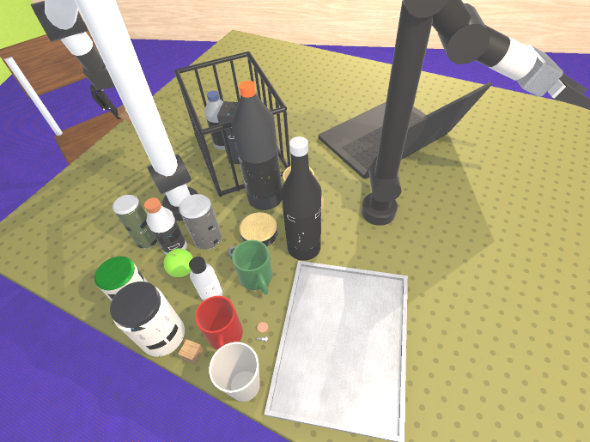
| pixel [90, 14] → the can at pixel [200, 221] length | 389 millimetres. |
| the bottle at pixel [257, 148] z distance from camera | 778 millimetres. |
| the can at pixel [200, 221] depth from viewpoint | 783 millimetres. |
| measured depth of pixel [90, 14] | 540 millimetres. |
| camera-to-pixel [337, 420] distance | 631 millimetres. |
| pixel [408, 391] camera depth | 656 millimetres. |
